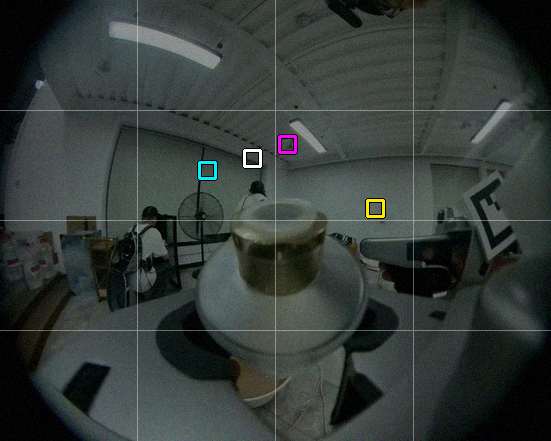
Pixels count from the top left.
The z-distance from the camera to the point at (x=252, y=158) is 3.1 m.
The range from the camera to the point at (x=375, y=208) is 2.6 m.
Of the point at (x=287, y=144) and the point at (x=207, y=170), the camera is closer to the point at (x=207, y=170).
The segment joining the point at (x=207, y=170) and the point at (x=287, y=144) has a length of 1.9 m.
